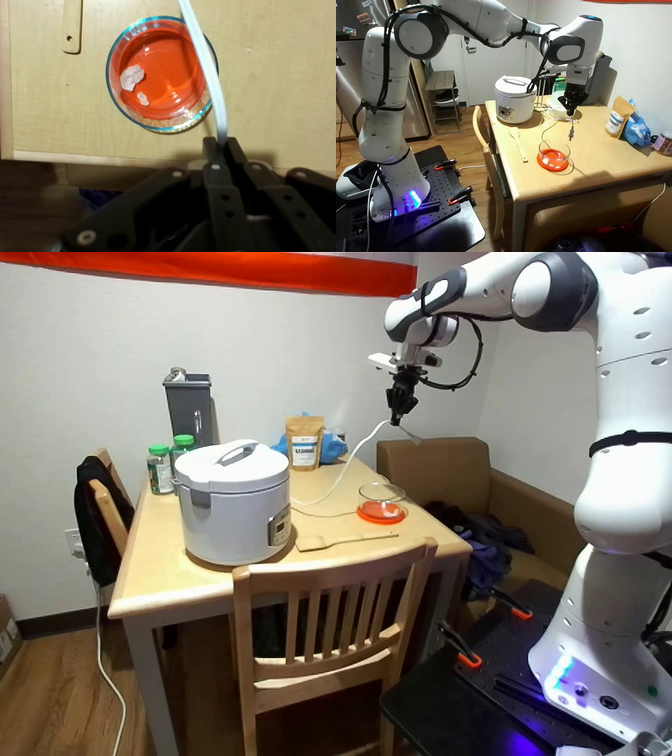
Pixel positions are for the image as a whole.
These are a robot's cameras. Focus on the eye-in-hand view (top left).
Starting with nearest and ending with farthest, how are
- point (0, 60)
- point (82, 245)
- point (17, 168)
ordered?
point (82, 245)
point (0, 60)
point (17, 168)

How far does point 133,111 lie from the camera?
442mm

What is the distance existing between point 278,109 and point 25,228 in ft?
4.585

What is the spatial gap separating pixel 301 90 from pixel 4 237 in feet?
5.003

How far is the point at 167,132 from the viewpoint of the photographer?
1.522 ft

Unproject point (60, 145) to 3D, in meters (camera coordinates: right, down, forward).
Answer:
(-0.177, 0.031, 0.451)

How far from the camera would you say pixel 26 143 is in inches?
17.56

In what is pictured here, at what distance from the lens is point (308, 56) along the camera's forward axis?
1.566ft

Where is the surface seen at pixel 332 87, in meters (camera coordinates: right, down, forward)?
(0.301, -0.069, 0.500)

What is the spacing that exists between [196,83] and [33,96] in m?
0.259

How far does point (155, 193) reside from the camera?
0.106 meters

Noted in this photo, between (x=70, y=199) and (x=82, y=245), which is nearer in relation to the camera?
(x=82, y=245)

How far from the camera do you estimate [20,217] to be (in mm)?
1372

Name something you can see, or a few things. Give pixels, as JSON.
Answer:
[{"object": "pale cable", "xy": [207, 61]}]

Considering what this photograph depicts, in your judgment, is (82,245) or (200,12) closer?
(82,245)

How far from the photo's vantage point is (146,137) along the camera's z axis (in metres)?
0.464

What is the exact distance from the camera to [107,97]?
44.7 cm

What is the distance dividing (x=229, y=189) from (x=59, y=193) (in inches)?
55.83
